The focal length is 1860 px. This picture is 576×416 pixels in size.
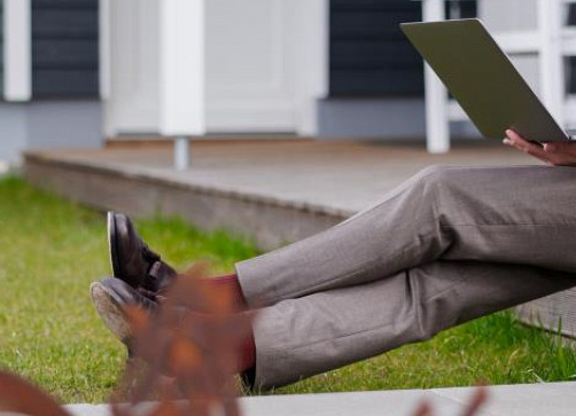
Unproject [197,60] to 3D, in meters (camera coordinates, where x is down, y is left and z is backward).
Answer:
(-0.50, 0.30, -6.30)

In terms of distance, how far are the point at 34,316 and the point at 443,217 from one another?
4.80 ft

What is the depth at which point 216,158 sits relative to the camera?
22.8ft

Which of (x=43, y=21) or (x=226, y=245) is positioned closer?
(x=226, y=245)

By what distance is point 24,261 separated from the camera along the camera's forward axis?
530 cm

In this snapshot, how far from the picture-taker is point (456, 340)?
3696 millimetres

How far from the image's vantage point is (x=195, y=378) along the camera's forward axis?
1.62 m

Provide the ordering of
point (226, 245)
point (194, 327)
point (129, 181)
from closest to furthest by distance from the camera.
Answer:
point (194, 327)
point (226, 245)
point (129, 181)

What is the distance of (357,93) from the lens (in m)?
8.30

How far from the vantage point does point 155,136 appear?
27.4ft

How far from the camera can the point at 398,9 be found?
831 cm

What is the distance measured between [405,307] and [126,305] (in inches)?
18.8

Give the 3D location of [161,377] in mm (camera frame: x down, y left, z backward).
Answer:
(150, 112, -1677)

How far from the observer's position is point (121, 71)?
828 cm

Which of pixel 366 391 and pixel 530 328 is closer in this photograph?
pixel 366 391

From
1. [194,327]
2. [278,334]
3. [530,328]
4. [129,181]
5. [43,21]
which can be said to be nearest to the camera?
[194,327]

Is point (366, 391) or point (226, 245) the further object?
point (226, 245)

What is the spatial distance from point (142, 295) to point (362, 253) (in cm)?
35

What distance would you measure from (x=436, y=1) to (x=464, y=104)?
11.7 ft

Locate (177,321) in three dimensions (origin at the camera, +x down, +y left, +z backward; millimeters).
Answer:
(105, 102, -1746)

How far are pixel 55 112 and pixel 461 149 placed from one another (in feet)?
7.01

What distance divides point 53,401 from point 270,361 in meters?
1.10

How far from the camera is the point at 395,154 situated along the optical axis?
22.3 ft
